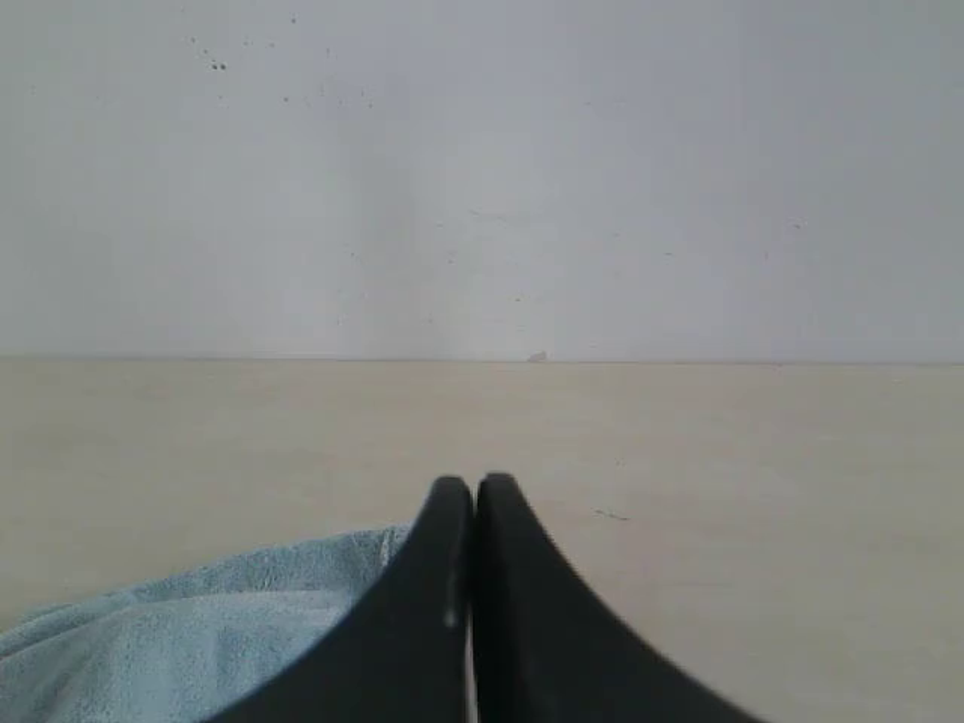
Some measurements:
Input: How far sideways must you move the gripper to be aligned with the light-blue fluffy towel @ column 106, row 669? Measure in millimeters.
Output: Left by 189 mm
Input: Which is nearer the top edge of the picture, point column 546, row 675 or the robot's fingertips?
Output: The robot's fingertips
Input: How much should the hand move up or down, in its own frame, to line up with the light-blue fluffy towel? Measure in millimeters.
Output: Down by 226 mm
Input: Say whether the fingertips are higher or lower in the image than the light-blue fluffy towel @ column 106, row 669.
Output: Higher
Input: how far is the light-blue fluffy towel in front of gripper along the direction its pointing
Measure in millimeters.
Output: 200 mm
